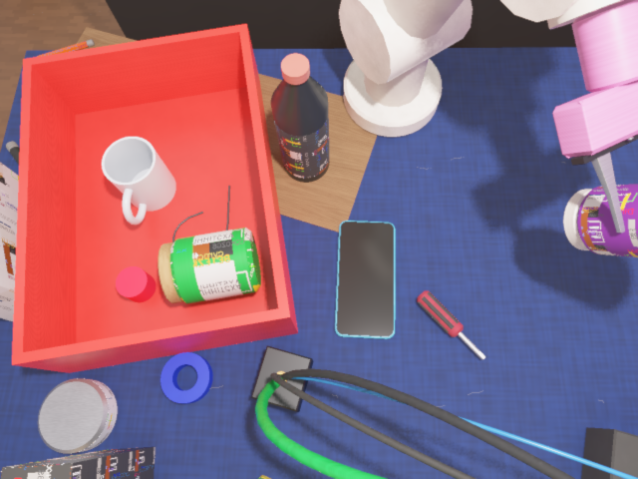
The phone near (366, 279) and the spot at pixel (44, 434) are 43.2 centimeters apart.
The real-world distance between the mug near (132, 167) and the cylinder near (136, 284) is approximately 17.6 centimeters.
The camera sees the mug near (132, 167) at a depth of 70.4 centimeters.
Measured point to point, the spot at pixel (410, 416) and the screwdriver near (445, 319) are 12.7 centimeters apart.
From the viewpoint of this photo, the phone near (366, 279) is 66.0 centimeters away.
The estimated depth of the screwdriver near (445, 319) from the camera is 62.8 centimeters.
